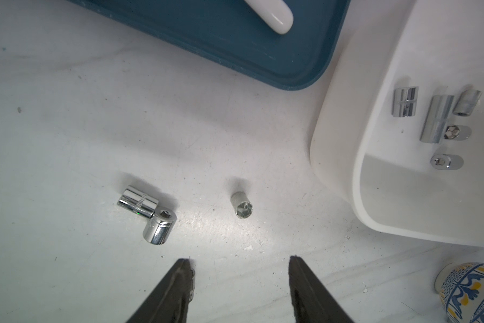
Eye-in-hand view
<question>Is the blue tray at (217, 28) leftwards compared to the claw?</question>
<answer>Yes.</answer>
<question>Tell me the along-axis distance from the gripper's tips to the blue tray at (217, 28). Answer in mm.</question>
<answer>91</answer>
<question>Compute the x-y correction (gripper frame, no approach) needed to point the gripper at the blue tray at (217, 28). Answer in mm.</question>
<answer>left: 10 / up: 108</answer>
